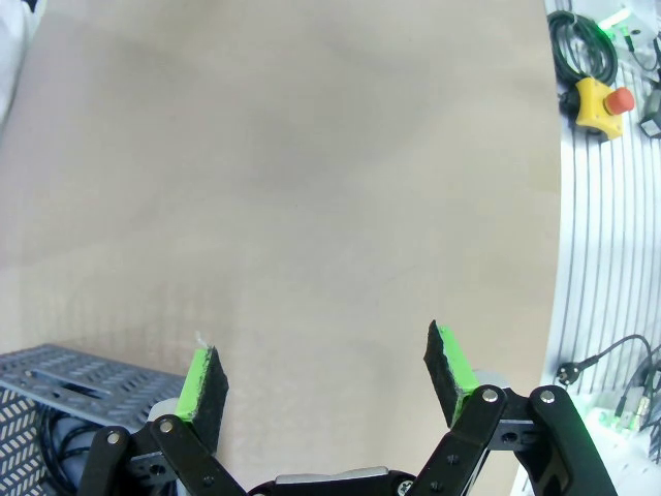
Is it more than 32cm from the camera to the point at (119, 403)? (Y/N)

N.

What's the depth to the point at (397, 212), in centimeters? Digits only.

31.2

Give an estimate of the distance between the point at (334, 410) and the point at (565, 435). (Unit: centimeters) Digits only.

26.2

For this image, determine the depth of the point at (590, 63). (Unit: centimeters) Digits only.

46.7

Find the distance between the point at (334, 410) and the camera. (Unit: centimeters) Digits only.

31.0

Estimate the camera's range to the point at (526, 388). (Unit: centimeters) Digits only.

32.1

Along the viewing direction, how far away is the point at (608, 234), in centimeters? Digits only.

47.8

